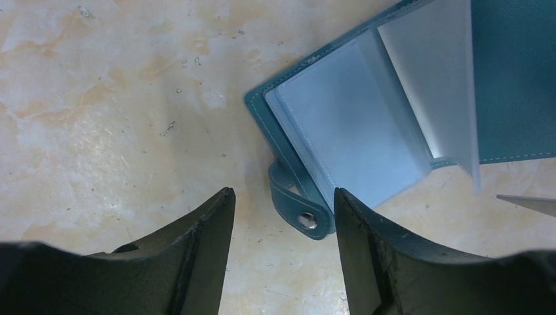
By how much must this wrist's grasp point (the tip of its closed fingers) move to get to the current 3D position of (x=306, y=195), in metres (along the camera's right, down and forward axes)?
(0.014, 0.004, 0.023)

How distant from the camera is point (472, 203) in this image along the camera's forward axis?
20.3 cm

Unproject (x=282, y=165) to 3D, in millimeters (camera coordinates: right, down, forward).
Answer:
(0, 5, 169)

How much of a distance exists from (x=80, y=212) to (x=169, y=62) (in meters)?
0.101

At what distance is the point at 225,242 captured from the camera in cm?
12.7

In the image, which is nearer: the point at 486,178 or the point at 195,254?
the point at 195,254

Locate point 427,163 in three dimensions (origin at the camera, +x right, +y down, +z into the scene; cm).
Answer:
(9.2, 0.4, 17.9)

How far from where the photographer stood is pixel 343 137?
0.165 m

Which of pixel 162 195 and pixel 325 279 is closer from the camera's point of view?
pixel 162 195

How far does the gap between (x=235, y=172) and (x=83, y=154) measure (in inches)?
3.30

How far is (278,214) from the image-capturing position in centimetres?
18.2

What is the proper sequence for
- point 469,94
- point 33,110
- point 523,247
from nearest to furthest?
point 469,94, point 33,110, point 523,247

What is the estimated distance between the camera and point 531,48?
0.124m

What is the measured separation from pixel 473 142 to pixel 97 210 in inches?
8.10

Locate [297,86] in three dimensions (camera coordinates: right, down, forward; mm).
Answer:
(8, -38, 155)

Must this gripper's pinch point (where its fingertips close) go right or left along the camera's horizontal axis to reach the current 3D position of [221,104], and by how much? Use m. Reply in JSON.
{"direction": "left", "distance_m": 0.035}

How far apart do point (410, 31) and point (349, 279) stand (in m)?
0.121

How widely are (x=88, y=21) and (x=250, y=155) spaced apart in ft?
0.351

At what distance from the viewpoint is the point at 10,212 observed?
157 millimetres

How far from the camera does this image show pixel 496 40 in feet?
0.424

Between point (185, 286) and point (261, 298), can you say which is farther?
point (261, 298)

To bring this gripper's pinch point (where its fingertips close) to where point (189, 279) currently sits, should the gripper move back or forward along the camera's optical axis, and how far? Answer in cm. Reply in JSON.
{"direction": "back", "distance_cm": 7.0}

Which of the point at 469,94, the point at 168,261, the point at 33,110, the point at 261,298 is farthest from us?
the point at 261,298

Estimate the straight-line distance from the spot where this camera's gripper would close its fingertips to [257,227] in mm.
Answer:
44

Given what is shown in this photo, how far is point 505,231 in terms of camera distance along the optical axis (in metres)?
0.213

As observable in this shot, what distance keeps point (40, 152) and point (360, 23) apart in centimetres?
19.1

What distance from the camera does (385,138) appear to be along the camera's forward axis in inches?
6.66
